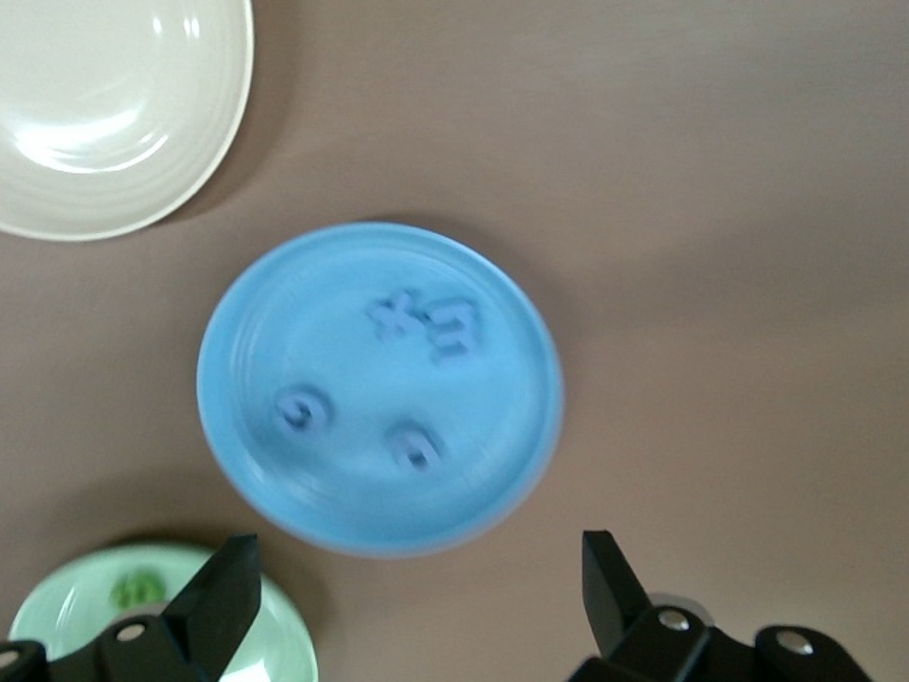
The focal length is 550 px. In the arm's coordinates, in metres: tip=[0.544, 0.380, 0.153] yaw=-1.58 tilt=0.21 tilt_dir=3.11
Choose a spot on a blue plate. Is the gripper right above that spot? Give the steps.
Blue plate: at (497, 399)
Spot straight below the gripper: (436, 359)
Error right in the picture ~ 0.035 m
Error up in the picture ~ -0.026 m
Picture right, in the arm's axes = (cos(yaw), sin(yaw)) = (cos(-1.58), sin(-1.58)) = (-0.009, -1.000)
Picture up, in the arm's axes = (-sin(yaw), cos(yaw)) = (1.000, -0.009)
Move = error right * picture right + error up * picture up = 0.035 * (-0.009, -1.000) + (-0.026) * (1.000, -0.009) = (-0.026, -0.035) m
Goal = tip + move = (0.544, 0.380) + (-0.026, -0.035) = (0.518, 0.345) m
Length of the move = sqrt((-0.026)**2 + (-0.035)**2) = 0.044 m
Lined up (within 0.02 m)? 0.044 >= 0.02, so no
